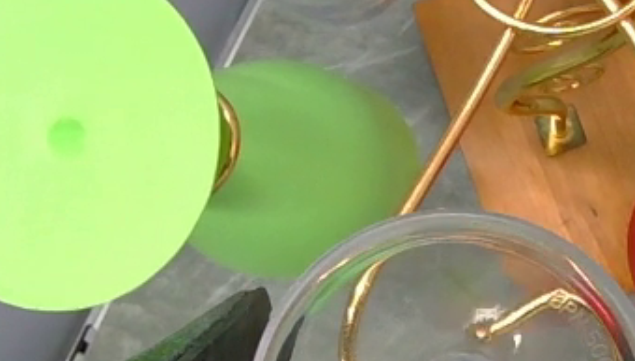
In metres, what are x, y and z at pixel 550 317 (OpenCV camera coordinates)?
(0.042, 0.024, 0.140)

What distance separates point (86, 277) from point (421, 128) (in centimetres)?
35.8

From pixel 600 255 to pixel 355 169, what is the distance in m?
0.245

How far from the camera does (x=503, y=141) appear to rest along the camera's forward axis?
478 mm

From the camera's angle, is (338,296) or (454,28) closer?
(338,296)

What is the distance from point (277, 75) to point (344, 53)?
0.905 ft

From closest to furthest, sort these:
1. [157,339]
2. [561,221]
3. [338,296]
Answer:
1. [338,296]
2. [561,221]
3. [157,339]

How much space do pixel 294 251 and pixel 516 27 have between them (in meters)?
0.108

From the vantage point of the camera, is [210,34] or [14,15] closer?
[14,15]

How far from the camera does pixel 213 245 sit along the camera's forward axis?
0.260 metres

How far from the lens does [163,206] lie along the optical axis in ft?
0.577

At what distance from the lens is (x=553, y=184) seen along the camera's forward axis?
1.529 feet

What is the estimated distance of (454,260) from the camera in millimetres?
146

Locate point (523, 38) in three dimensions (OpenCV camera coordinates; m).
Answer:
(0.052, -0.036, 0.198)

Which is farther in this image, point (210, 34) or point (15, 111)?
point (210, 34)

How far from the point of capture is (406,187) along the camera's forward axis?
310 mm

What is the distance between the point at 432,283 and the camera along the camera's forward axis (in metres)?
0.146

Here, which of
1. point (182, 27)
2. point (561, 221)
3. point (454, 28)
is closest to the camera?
point (182, 27)

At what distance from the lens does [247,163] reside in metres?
0.238

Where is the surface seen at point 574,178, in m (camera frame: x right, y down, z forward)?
(0.153, -0.002, 0.463)

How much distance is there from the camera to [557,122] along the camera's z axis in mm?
461

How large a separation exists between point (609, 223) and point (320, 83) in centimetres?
25.5

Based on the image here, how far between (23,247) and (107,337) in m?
0.386
